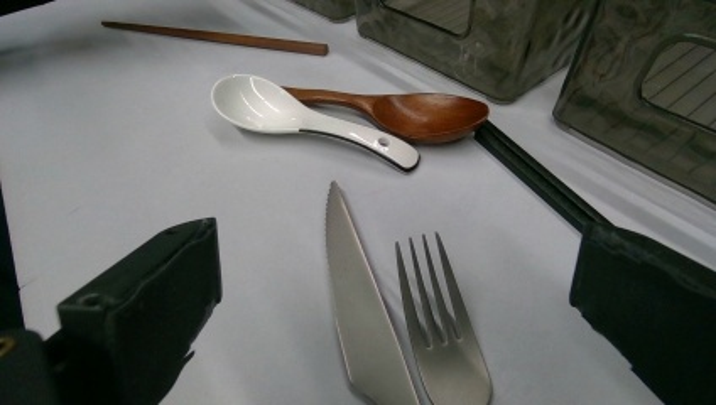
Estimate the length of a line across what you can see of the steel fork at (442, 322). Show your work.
True size ≈ 2.3 cm
Opposite edges: (408, 334), (466, 315)
Size in pixels = √((466 − 408)² + (334 − 315)²) = 61 px
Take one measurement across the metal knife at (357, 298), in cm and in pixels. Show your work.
True size ≈ 1.8 cm
Opposite edges: (335, 306), (379, 292)
Size in pixels = √((379 − 335)² + (306 − 292)²) = 46 px
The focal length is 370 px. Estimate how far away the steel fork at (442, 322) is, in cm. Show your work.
Depth = focal length × true size / size in pixels = 370 × 2.3 / 61 = 14.0 cm
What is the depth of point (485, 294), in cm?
14.7
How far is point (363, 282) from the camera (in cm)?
15.2
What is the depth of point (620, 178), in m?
0.178
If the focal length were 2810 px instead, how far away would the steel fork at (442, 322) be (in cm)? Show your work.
Depth = focal length × true size / size in pixels = 2810 × 2.3 / 61 = 106.0 cm
